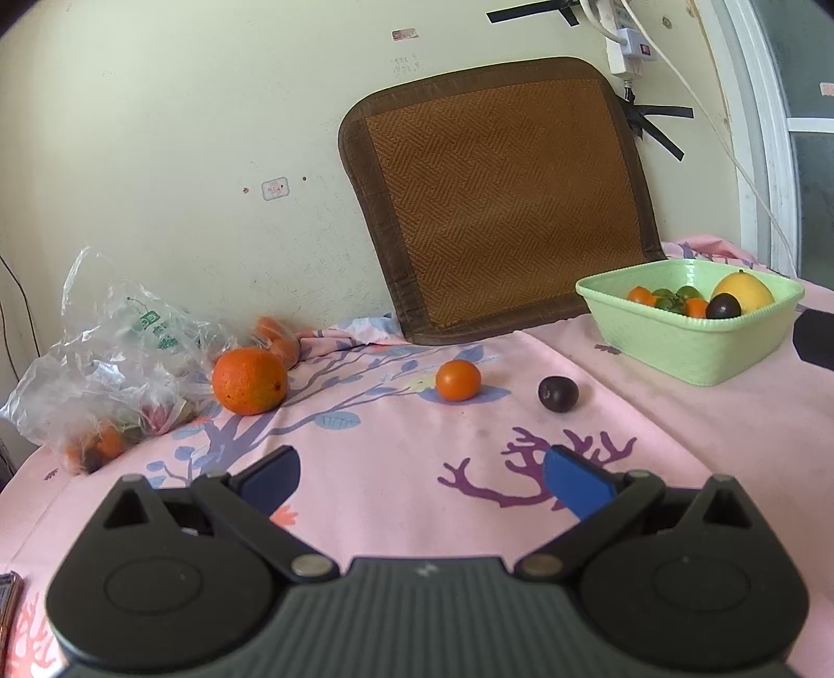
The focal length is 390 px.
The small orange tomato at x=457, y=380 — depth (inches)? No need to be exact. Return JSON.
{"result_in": 11}
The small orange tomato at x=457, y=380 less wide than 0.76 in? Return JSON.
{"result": false}
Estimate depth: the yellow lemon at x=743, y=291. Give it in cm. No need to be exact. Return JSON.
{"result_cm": 22}
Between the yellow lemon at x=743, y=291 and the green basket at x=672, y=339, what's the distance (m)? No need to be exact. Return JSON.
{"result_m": 0.09}
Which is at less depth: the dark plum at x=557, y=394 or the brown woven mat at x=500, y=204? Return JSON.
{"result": "dark plum"}
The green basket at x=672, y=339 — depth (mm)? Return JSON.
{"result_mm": 220}
